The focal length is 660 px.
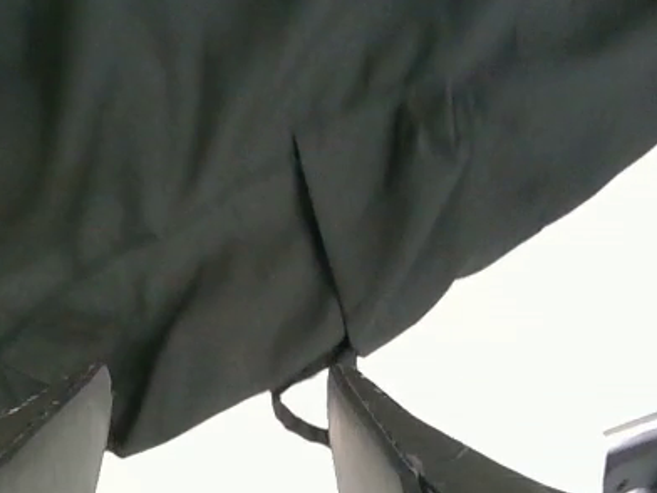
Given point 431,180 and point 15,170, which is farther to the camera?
point 431,180

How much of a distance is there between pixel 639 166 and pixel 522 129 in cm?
7.6

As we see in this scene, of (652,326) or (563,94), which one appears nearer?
(563,94)

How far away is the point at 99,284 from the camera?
240mm

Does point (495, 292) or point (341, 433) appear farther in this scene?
point (495, 292)

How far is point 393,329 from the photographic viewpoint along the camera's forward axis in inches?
11.88

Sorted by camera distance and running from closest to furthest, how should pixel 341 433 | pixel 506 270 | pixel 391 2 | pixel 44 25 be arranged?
pixel 341 433 → pixel 44 25 → pixel 391 2 → pixel 506 270

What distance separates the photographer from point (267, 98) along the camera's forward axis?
0.821 feet

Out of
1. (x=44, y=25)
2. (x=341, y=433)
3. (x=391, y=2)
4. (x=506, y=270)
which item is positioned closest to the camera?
(x=341, y=433)

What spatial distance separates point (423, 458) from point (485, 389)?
25.8 centimetres

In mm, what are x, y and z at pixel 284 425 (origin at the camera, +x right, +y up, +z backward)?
(-20, -81, -291)

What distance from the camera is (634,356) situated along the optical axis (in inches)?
14.68

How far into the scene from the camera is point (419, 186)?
28.7cm

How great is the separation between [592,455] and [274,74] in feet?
0.93

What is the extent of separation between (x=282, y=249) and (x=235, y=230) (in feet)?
0.07

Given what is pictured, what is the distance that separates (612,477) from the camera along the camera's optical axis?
1.272 ft

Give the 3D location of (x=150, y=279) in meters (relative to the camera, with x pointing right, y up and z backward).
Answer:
(-0.069, -0.013, -0.249)

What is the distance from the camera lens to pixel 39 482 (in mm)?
90

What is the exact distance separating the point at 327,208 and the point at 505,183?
8.7cm

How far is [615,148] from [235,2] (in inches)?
7.61

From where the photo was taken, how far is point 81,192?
0.23 metres

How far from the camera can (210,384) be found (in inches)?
10.66

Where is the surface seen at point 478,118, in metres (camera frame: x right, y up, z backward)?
(0.062, 0.053, -0.291)
